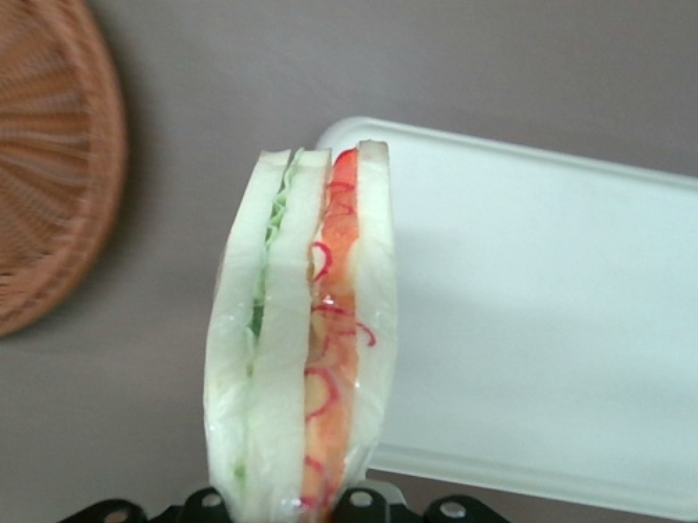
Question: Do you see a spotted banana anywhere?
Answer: no

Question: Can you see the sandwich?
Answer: yes

